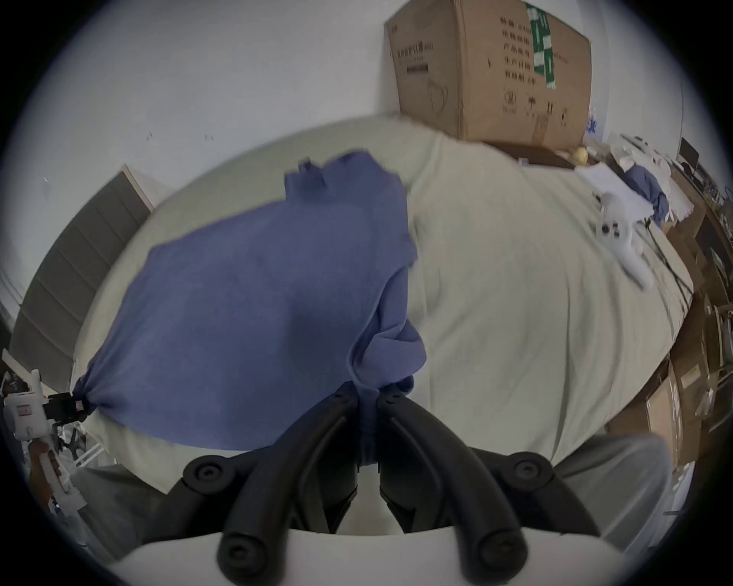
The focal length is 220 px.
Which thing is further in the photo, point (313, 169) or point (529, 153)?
point (529, 153)

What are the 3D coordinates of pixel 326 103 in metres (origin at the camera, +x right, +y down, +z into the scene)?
(-0.181, -0.865, 0.727)

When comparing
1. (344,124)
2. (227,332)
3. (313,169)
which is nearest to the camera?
(227,332)

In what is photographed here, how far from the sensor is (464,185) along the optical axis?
0.932 ft

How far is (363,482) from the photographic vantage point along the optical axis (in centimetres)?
10.8

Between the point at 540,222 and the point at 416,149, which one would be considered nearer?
the point at 540,222

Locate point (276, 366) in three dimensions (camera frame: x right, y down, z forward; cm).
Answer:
(-7.3, 6.0, 16.3)

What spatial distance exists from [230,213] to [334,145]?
1.106 ft

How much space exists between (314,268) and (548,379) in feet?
0.771

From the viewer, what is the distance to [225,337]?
0.187 m

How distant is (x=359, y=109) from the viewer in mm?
776

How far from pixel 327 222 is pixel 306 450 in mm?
240

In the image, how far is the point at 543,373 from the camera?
0.125 meters

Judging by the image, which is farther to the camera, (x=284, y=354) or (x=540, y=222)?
(x=540, y=222)

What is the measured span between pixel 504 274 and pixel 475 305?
0.171 feet

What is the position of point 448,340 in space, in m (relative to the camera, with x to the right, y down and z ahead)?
(0.064, 0.037, 0.158)

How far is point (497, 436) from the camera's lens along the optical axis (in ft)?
0.360

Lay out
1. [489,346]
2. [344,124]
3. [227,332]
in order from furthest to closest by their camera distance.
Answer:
[344,124]
[227,332]
[489,346]

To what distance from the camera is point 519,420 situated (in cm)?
11.1

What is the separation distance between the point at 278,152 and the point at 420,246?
0.660m

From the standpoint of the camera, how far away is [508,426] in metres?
0.112

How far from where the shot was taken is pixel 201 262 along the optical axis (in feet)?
0.862

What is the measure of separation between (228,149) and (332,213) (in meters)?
1.029
